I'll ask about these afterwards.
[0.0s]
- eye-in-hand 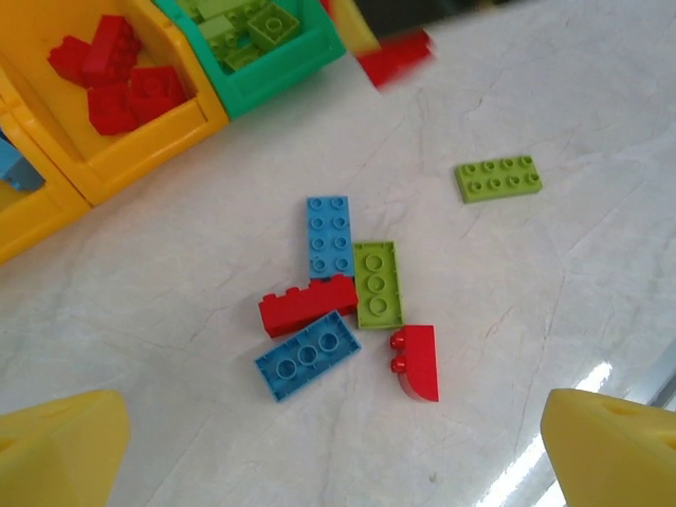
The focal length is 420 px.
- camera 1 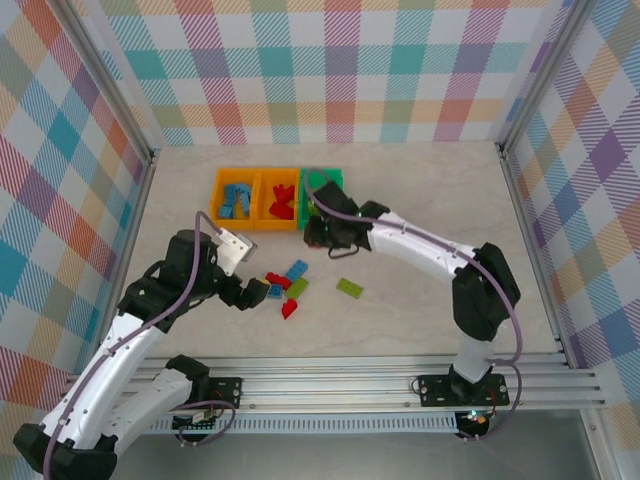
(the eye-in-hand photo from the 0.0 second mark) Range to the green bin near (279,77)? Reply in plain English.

33.2 centimetres or so.

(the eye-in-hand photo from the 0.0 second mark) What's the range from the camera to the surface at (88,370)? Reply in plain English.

Around 28.0 centimetres.

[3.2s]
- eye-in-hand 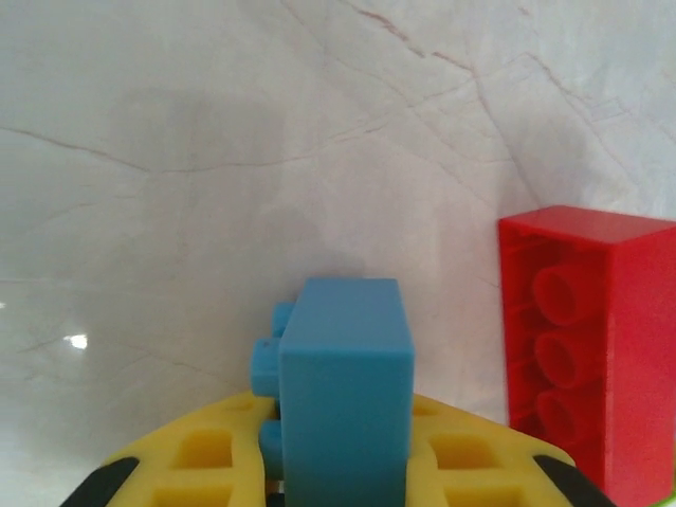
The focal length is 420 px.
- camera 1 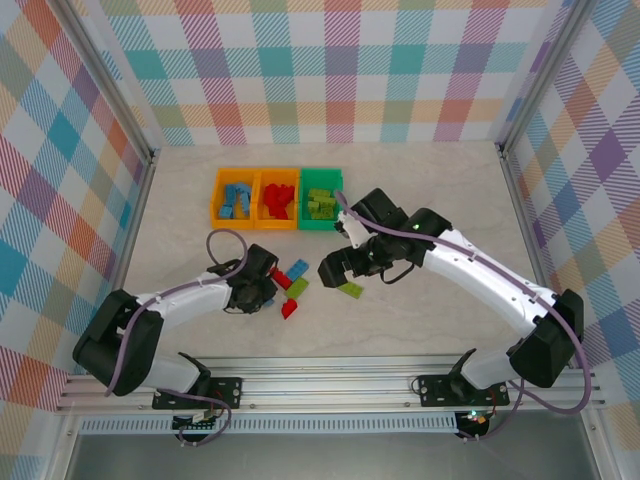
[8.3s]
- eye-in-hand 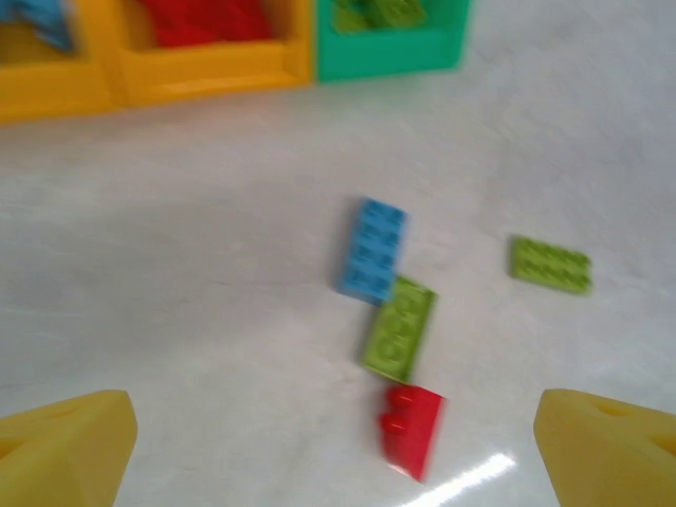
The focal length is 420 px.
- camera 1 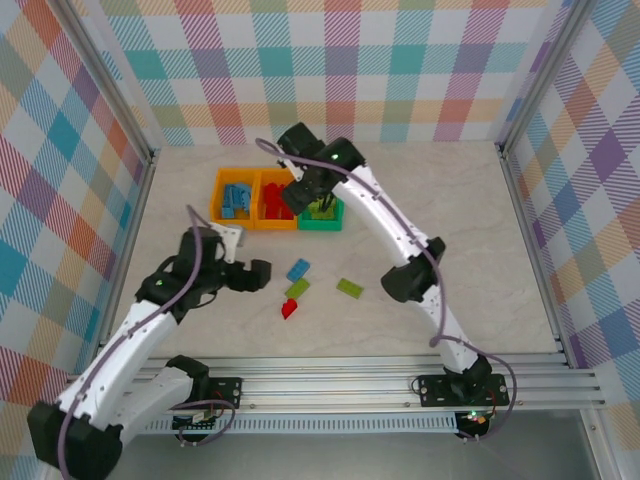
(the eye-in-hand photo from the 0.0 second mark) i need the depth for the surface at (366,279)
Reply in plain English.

Roughly 30.2 centimetres.

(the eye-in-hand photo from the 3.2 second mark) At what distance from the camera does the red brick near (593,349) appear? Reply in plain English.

About 8.2 centimetres.

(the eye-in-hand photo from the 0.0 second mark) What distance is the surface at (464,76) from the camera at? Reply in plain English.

The depth is 38.4 centimetres.

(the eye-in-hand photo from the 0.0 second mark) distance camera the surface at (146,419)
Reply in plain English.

Around 27.1 centimetres.

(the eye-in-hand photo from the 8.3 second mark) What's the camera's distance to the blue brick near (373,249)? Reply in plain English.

It's roughly 26.7 centimetres from the lens.

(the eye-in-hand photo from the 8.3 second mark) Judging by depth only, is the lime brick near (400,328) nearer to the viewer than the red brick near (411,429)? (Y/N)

N

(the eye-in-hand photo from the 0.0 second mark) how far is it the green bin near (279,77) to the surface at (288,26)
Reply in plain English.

Roughly 6.0 centimetres.

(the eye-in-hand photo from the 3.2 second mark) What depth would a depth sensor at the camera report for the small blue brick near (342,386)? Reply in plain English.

About 5.7 centimetres from the camera.

